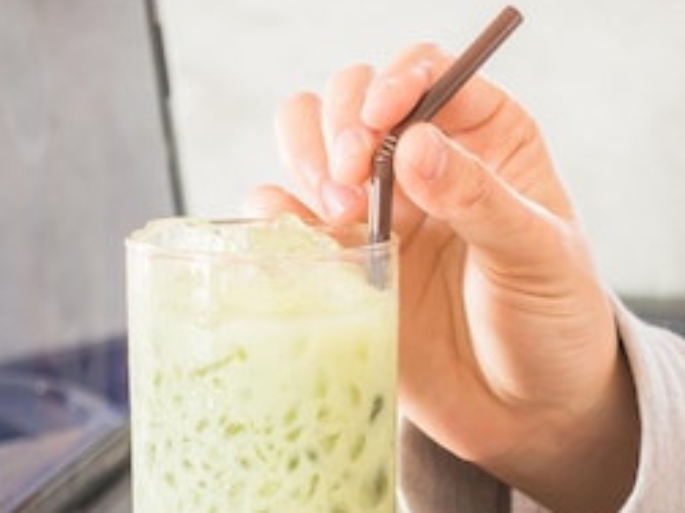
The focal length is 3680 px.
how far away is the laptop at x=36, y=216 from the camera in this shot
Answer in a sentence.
Looking through the camera, the laptop at x=36, y=216 is about 117.9 cm away.
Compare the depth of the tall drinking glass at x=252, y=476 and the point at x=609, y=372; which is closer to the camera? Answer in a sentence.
Looking at the tall drinking glass at x=252, y=476 and the point at x=609, y=372, the camera sits closer to the tall drinking glass at x=252, y=476.
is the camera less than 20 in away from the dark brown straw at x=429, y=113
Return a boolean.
false
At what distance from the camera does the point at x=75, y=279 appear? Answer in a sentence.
The estimated depth of the point at x=75, y=279 from the camera is 122.6 cm.
